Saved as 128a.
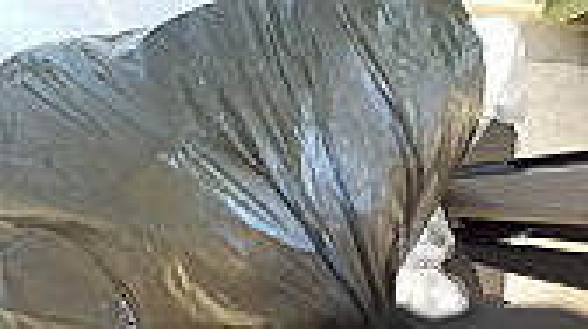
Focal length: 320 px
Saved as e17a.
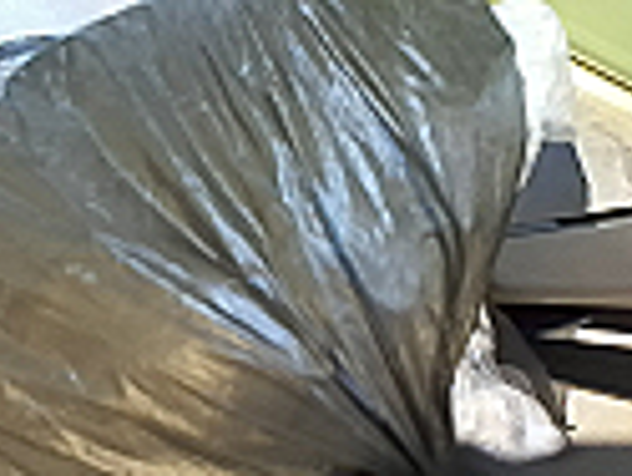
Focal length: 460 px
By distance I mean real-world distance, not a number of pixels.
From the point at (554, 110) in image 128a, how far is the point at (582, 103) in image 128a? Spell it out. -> Five inches
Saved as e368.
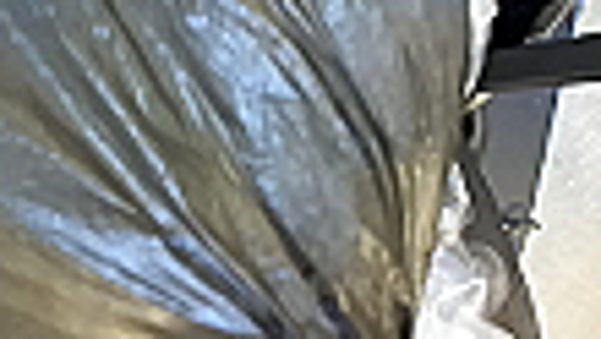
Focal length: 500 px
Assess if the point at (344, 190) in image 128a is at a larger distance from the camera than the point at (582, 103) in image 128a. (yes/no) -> No
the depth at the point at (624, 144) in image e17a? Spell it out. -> Forty-one inches
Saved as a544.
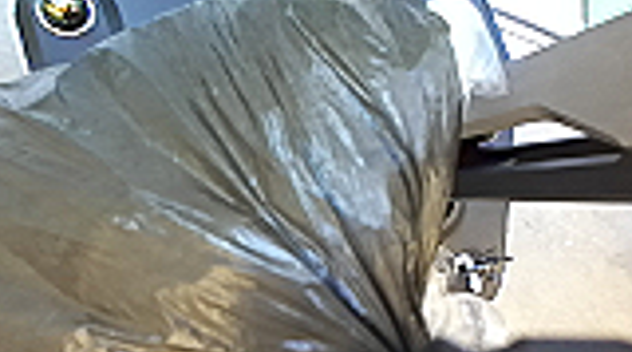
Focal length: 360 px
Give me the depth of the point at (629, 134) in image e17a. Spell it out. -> Forty-two inches
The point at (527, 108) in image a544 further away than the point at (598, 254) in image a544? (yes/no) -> No
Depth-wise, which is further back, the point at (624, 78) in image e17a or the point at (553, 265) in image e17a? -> The point at (624, 78) in image e17a
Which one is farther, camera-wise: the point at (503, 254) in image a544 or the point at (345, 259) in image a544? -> The point at (503, 254) in image a544
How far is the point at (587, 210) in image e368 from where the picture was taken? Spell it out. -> Forty-two inches
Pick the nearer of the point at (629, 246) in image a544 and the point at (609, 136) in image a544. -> The point at (609, 136) in image a544
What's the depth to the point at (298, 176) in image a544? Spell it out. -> Five inches
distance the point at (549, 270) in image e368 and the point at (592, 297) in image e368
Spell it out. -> Six inches
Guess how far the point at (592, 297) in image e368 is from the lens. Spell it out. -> Forty-three inches
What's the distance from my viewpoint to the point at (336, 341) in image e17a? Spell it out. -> Five inches
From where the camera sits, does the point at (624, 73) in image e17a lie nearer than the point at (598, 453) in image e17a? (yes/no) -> No
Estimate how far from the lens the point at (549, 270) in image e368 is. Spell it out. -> Forty-one inches
